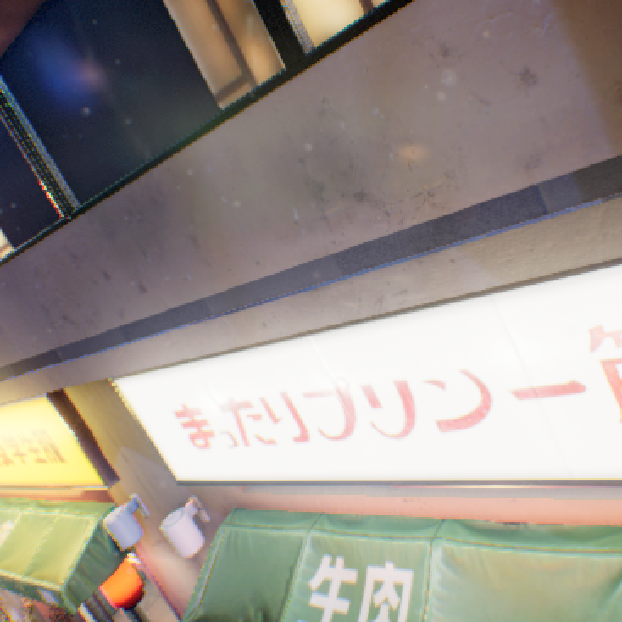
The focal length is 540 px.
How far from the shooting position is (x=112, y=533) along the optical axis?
6.94 meters

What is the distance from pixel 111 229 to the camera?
4.22 metres

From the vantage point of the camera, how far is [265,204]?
323 cm

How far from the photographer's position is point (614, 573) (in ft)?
10.2

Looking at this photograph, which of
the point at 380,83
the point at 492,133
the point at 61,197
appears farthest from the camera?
the point at 61,197

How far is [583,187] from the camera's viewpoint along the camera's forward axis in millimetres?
2168

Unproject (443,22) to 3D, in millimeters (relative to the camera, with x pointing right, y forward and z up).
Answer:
(564, 2154, 1227)

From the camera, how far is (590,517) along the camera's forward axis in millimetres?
3400

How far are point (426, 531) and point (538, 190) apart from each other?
2.84 m

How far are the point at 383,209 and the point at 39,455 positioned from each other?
271 inches

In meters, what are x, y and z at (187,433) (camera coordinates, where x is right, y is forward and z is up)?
(-1.13, 5.36, -1.11)

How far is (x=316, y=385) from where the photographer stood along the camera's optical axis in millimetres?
3982

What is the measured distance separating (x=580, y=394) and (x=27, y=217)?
5764 millimetres

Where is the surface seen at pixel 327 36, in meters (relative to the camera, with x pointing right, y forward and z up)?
(0.11, 3.12, 1.66)

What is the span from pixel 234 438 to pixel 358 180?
2933 millimetres

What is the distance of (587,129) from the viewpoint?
6.73 ft

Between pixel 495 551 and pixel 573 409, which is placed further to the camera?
pixel 495 551

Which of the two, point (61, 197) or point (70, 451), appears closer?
point (61, 197)

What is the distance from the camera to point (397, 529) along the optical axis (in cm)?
433

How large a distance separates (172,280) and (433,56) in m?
2.58

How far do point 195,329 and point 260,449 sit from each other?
4.13 ft

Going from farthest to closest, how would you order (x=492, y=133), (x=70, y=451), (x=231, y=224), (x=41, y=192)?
(x=70, y=451) → (x=41, y=192) → (x=231, y=224) → (x=492, y=133)
